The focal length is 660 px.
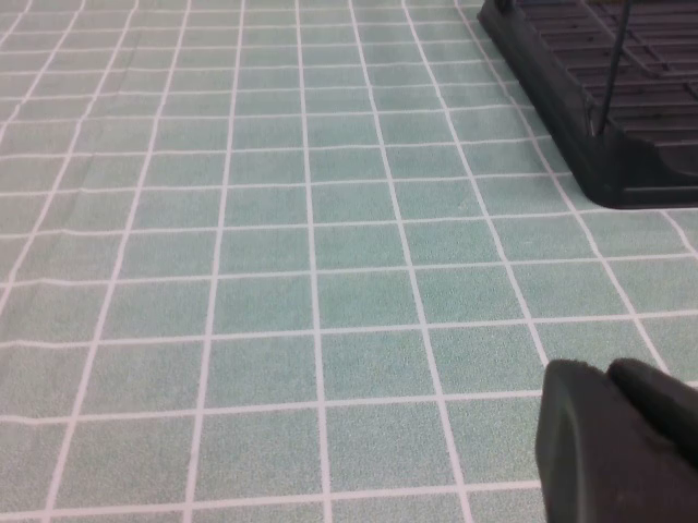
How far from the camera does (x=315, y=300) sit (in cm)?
32.6

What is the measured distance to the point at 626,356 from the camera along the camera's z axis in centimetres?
29.0

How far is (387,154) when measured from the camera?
429mm

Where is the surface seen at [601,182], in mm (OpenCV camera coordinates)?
(146, -50, 375)

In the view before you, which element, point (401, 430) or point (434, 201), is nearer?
point (401, 430)

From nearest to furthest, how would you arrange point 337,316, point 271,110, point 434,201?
1. point 337,316
2. point 434,201
3. point 271,110

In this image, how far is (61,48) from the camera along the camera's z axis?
0.58 m

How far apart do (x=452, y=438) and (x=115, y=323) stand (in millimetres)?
168

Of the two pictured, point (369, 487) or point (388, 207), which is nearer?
point (369, 487)

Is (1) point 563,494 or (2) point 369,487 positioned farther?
(2) point 369,487

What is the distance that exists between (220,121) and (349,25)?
0.20 metres

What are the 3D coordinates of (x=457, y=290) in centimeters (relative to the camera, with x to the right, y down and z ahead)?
(5.7, 1.0, 32.7)

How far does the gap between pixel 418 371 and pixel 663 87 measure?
317 millimetres

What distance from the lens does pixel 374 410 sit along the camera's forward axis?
10.77 inches

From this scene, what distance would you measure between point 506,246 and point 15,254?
0.865 ft

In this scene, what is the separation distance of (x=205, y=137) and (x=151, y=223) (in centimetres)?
9.9

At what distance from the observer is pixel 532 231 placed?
361mm

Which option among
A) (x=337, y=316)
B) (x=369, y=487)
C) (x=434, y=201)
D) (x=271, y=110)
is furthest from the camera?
(x=271, y=110)

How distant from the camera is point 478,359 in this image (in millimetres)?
293

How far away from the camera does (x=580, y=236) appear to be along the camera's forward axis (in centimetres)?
35.6

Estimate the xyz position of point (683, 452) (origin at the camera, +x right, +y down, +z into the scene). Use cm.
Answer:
(4.2, 2.3, 8.3)

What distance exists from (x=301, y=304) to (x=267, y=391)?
0.06 meters

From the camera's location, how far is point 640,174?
1.204 ft
